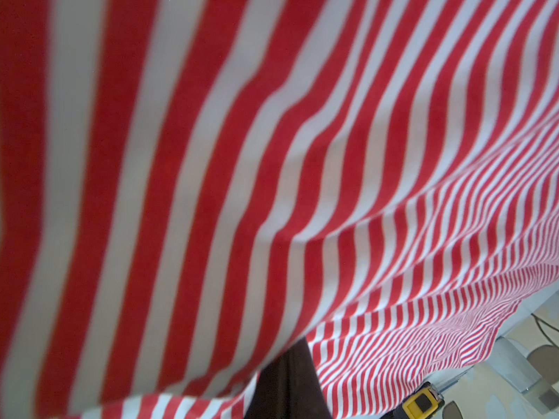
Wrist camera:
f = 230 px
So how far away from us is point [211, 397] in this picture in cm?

8.2 cm

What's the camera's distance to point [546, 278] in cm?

23.5 cm

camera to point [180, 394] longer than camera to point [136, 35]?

Yep

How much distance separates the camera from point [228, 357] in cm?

7.9 cm

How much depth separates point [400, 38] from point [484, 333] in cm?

19.9 cm

